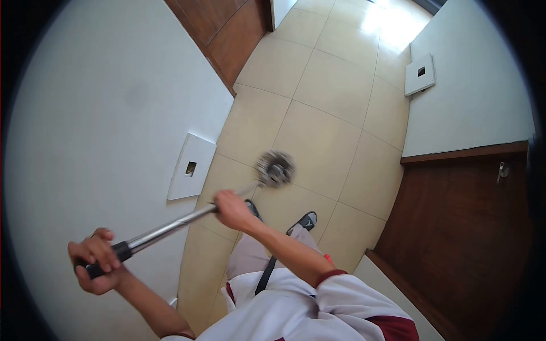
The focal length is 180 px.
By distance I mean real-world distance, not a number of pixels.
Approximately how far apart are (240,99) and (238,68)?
0.271 meters

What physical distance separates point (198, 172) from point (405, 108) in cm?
181.5

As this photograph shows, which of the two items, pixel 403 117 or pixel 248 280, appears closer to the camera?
pixel 248 280

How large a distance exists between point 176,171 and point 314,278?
0.866 m

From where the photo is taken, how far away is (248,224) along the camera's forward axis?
0.413 metres

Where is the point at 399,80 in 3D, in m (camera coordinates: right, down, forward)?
(1.218, -0.935, 1.158)

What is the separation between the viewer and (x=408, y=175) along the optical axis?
1.038 metres

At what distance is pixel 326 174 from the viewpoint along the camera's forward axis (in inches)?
46.86

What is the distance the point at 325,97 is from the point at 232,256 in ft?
3.995

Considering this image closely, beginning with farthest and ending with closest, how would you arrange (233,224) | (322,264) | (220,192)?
(220,192) > (233,224) > (322,264)

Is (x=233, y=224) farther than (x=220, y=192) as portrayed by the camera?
No

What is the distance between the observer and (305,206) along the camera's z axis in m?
1.212

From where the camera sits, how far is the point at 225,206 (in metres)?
0.441

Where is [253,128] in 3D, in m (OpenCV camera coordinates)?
(-0.140, -0.353, 1.227)

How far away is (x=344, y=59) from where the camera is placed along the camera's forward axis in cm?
119.9

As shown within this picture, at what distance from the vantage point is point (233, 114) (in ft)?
4.077

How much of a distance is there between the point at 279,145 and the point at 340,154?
0.443 meters

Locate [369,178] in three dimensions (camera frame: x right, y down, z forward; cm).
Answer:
(71.9, 1.1, 117.6)

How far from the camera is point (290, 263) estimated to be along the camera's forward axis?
14.46 inches

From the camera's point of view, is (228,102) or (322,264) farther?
(228,102)

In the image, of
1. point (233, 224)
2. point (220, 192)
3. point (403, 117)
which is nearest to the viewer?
point (233, 224)

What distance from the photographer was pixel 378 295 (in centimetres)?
21.5

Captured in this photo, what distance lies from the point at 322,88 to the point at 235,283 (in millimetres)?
1345
